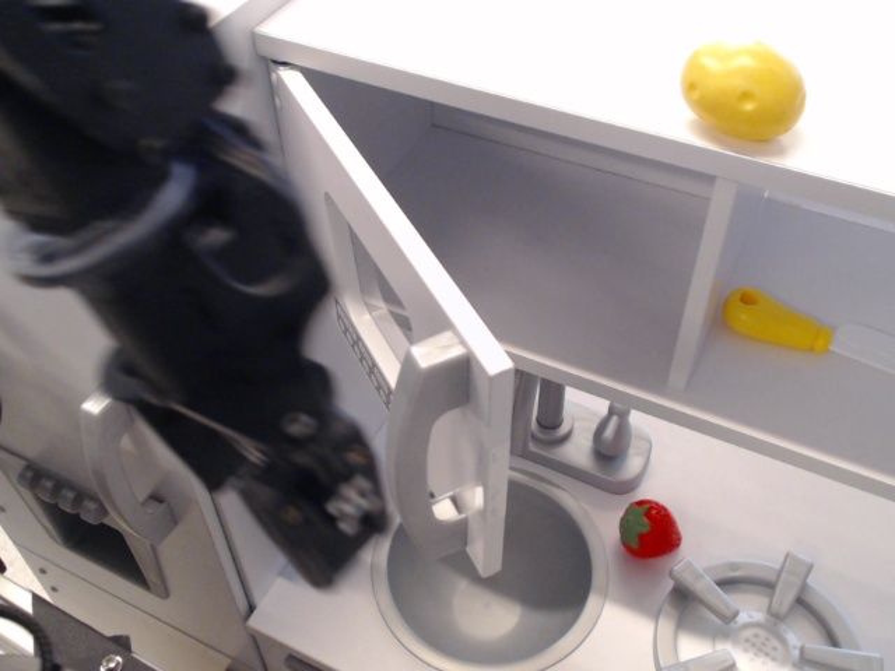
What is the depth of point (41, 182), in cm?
15.7
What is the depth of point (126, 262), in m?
0.171
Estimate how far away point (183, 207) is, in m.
0.176
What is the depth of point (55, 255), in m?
0.163
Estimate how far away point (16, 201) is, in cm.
16.8
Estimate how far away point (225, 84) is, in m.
0.173
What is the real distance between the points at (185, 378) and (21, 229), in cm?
4.5
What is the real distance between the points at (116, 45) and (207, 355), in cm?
7.0
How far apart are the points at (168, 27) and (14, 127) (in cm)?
3.4
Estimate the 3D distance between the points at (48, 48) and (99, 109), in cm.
1.3
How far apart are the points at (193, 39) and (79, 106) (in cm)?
2.9
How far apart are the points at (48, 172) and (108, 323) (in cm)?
5.1
